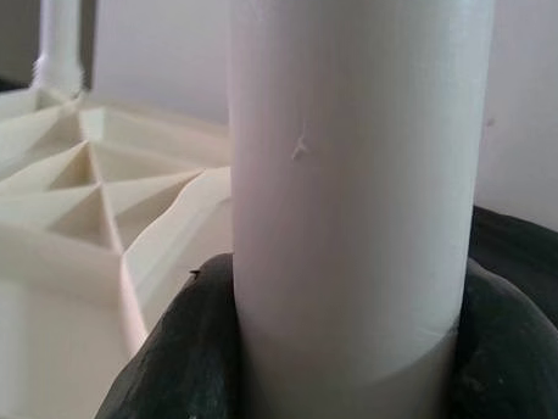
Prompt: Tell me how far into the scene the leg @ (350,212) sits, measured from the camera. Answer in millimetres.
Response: approx. 59 mm

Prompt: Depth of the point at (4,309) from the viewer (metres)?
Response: approx. 0.236 m

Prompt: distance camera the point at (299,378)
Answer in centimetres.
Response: approx. 6.6 cm

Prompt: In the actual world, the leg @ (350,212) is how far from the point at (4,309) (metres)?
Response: approx. 0.230 m

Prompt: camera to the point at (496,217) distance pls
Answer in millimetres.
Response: approx. 557 mm

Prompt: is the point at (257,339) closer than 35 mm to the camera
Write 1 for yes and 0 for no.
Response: 0

